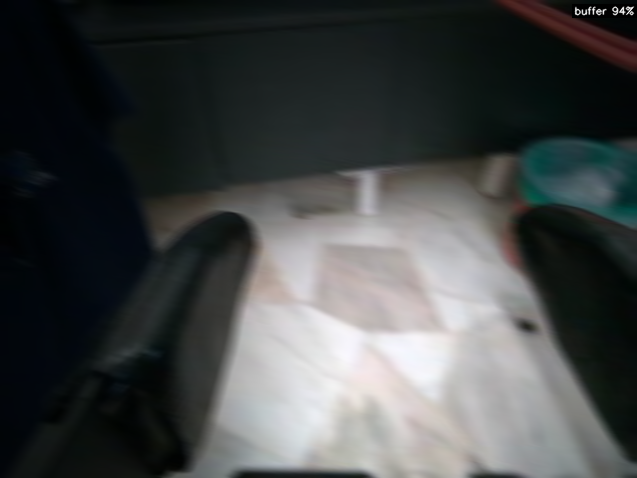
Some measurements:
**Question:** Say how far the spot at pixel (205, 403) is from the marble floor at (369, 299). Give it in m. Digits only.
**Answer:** 0.861

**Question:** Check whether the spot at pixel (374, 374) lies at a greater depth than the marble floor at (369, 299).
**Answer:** nope

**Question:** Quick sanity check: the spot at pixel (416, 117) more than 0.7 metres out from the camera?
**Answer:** yep

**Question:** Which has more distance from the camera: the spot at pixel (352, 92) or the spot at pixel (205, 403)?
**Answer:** spot at pixel (352, 92)

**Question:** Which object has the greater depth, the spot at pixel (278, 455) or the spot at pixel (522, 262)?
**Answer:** spot at pixel (278, 455)

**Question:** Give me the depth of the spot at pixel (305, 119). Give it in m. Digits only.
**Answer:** 0.809

